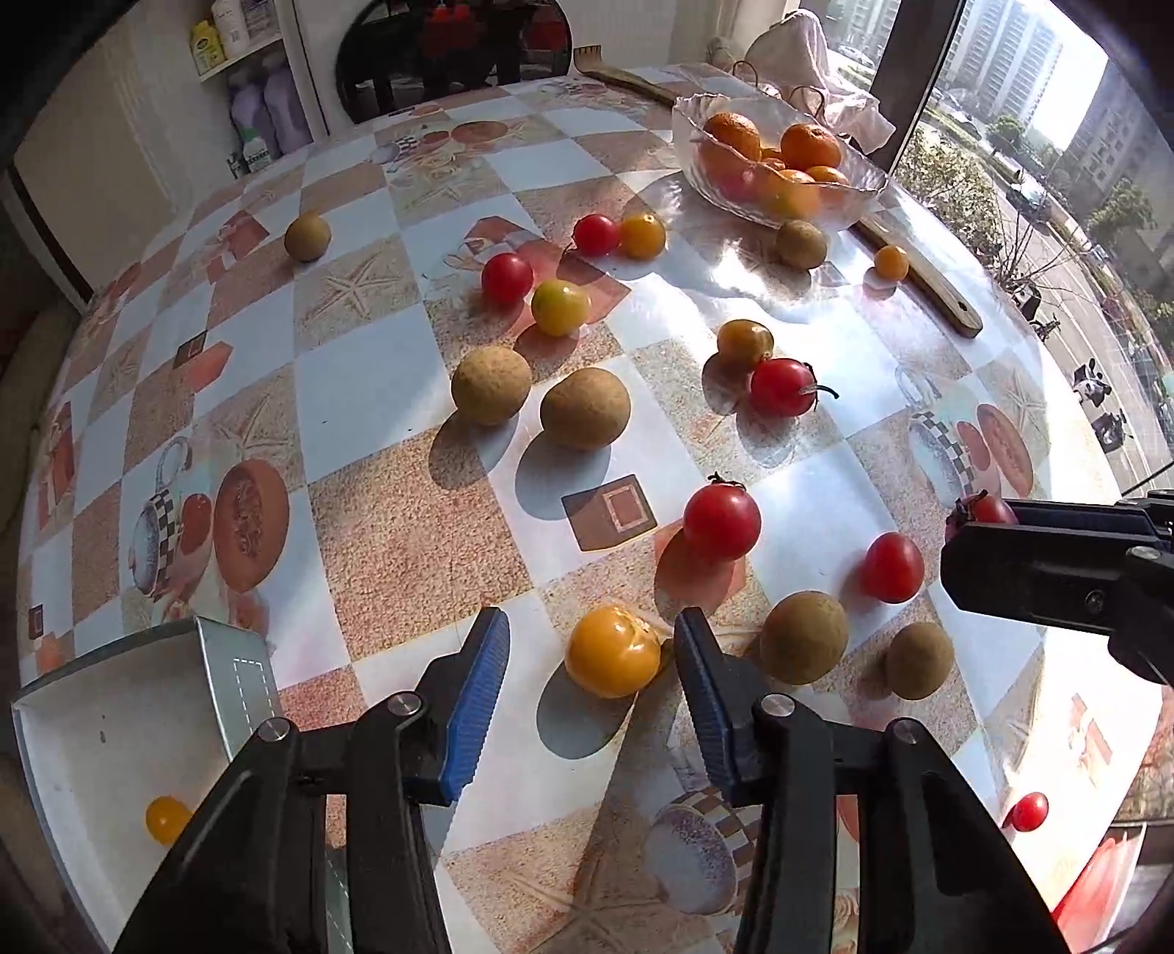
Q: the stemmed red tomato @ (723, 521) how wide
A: 2 cm
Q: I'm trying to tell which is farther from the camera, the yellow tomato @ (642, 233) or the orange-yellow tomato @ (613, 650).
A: the yellow tomato
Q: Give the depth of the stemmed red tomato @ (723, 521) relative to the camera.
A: 12 cm
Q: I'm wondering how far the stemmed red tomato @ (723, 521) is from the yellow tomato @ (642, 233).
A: 13 cm
